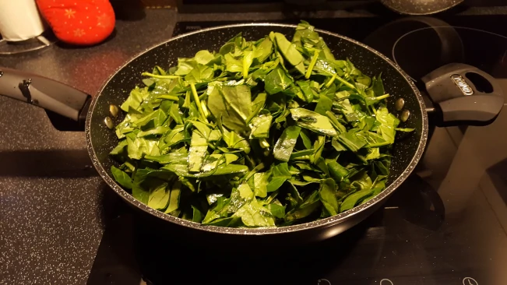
Let me check the distance from the spot at (82, 53) to the pile of spinach located at (255, 134). Give it in inches.
Answer: 13.9 inches
Work out how far the spinach leaf located at (313, 121) is from the camera's viewpoint. Give it in inches.
Answer: 20.5 inches
What's the depth to the spot at (329, 169)? Give it in inches.
Answer: 20.4 inches
the camera and the spinach stem located at (198, 102) more than 39 inches apart?
Answer: no
